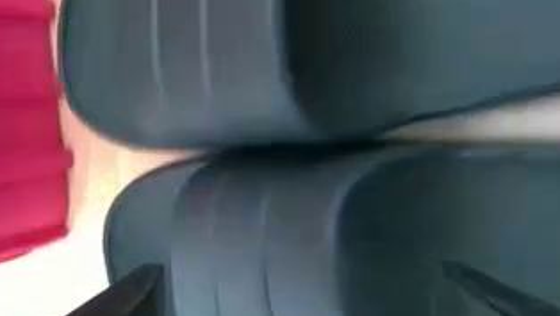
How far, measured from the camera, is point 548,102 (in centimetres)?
12.4

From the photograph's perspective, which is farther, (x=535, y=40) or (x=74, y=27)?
(x=74, y=27)

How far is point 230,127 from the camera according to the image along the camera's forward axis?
142mm

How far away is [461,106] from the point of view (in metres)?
0.13

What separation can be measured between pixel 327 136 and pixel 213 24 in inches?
1.48

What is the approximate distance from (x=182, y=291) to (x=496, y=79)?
0.09 m

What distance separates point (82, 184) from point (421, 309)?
0.16 metres

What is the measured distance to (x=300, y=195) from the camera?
12.7 cm

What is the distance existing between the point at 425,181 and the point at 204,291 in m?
0.06

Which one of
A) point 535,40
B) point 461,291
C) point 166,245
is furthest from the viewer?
point 166,245

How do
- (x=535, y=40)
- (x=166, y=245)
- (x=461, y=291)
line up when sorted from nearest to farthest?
1. (x=461, y=291)
2. (x=535, y=40)
3. (x=166, y=245)

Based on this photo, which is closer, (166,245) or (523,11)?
(523,11)

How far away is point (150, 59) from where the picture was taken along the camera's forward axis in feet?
0.49

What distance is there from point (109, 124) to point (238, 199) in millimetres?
63

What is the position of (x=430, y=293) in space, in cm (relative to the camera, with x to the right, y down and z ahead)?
(3.3, 3.0, 12.8)

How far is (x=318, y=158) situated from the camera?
13.8 cm

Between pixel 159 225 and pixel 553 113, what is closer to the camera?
pixel 553 113

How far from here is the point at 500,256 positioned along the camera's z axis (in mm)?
125

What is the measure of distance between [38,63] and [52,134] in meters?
0.03

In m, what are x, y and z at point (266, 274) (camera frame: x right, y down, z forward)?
(-0.003, 0.026, 0.129)

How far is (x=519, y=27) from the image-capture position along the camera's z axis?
0.12 m

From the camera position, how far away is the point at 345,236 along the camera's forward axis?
11.8 cm

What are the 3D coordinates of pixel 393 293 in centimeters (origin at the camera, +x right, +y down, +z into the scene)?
(2.4, 2.9, 12.3)
